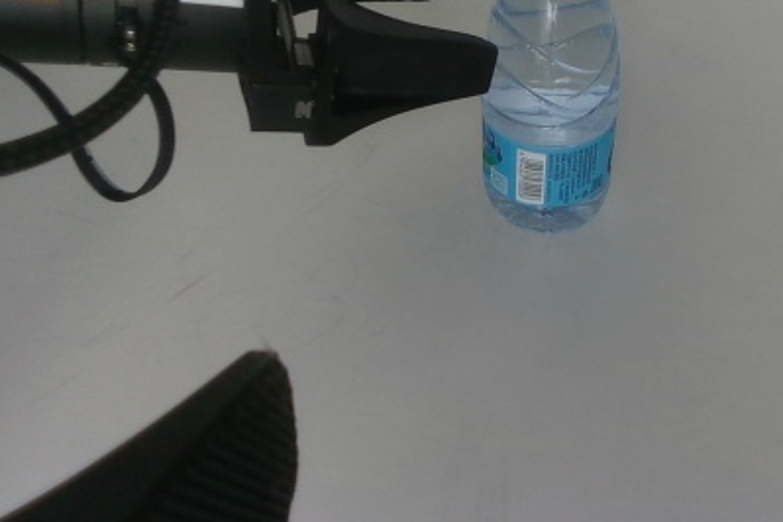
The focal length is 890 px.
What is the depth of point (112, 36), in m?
0.285
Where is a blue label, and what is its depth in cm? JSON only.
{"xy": [548, 177], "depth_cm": 42.5}
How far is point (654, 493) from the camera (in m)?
0.354
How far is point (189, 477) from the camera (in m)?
0.086
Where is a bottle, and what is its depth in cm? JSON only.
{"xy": [552, 99], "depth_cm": 39.6}
